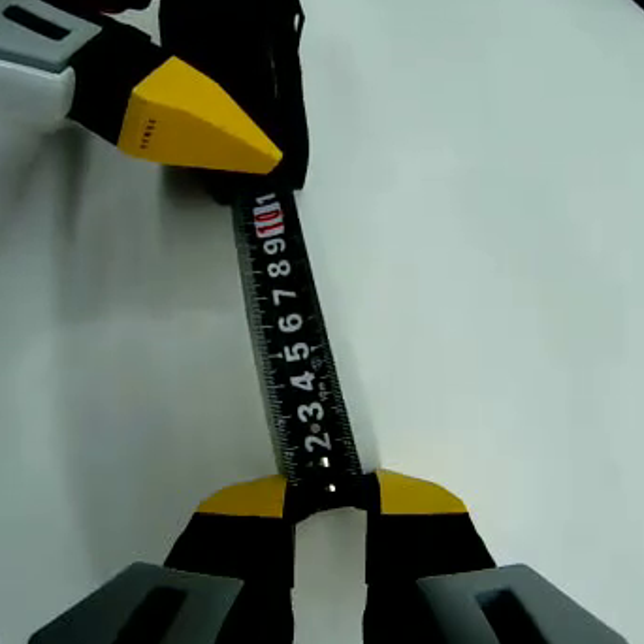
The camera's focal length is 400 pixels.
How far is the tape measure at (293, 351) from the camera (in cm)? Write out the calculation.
True size ≈ 2.2 cm
Opposite edges: (256, 361), (327, 343)
Size in pixels = sqrt((327 - 256)^2 + (361 - 343)^2) = 73 px
Distance = focal length * true size / size in pixels = 400 * 2.2 / 73 = 12.1 cm
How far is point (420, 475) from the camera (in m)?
0.122
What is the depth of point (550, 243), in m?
0.150
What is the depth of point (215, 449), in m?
0.127
